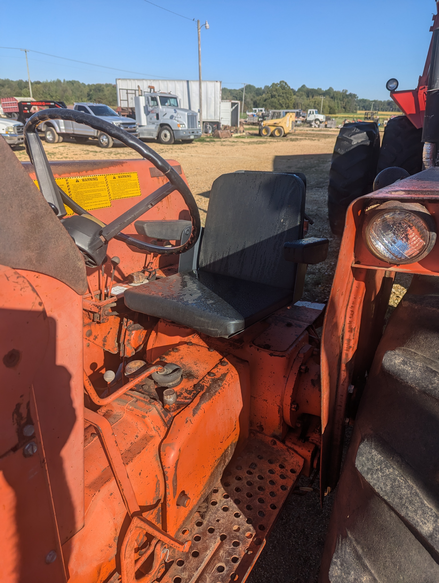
Q: camera to the headlight lens located at (398, 236) longer than camera to the control lever located at (114, 266)? Answer yes or no.
A: no
Q: which is deeper pixel (59, 410) or the seat cushion
A: seat cushion
Q: does pixel (145, 453) sit further than 2.4 m away from the lens
Answer yes or no.
A: no
Q: How far is pixel (92, 496) from where the picture was taken (metres)?
A: 1.18
